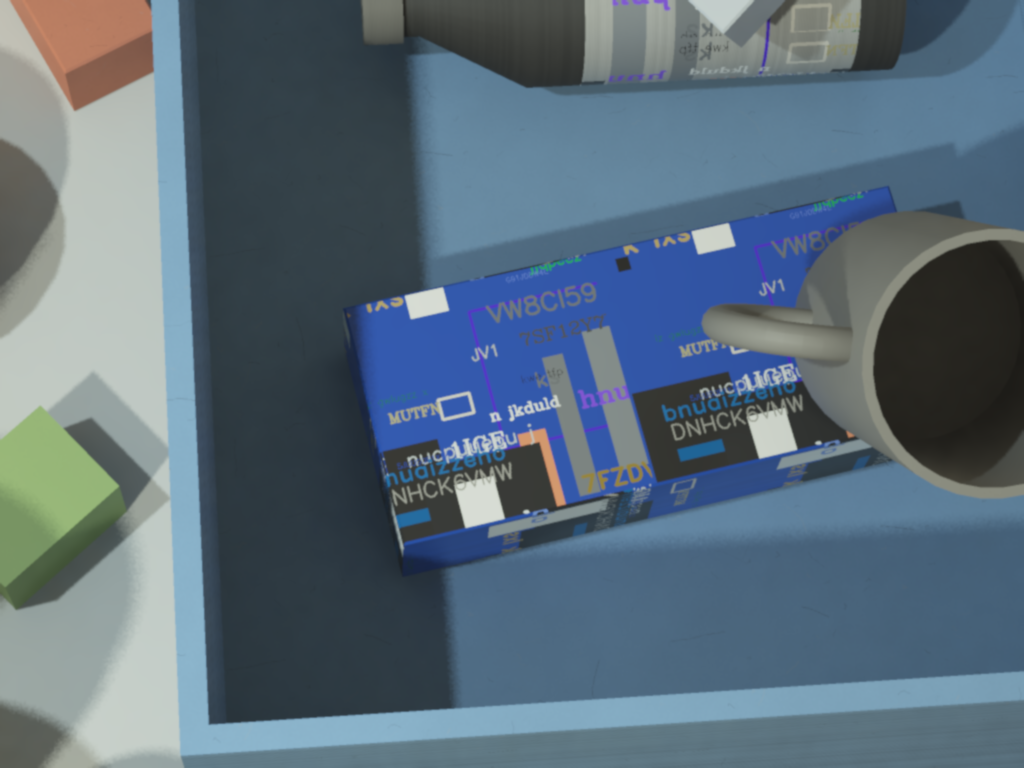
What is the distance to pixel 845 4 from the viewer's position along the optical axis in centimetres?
90.1

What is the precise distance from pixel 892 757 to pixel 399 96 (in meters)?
0.282

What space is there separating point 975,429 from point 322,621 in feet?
0.700

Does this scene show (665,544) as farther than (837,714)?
Yes

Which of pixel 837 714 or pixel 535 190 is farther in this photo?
pixel 535 190

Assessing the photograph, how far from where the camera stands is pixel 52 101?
3.085 feet

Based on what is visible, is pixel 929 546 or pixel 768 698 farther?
pixel 929 546

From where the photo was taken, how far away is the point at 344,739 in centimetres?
75.2

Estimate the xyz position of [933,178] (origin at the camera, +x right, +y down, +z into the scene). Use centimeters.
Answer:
(14.3, -7.0, 94.3)

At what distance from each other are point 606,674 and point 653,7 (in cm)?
21.4

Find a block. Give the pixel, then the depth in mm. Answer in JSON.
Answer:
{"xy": [48, 504], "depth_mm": 865}

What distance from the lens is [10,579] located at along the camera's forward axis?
0.857 meters

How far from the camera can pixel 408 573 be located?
886 mm

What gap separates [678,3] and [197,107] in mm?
163

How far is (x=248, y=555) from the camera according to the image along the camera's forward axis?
889mm

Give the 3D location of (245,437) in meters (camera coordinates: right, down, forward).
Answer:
(-0.086, 0.017, 0.902)

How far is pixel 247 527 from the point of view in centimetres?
89.2

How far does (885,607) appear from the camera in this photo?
2.929ft
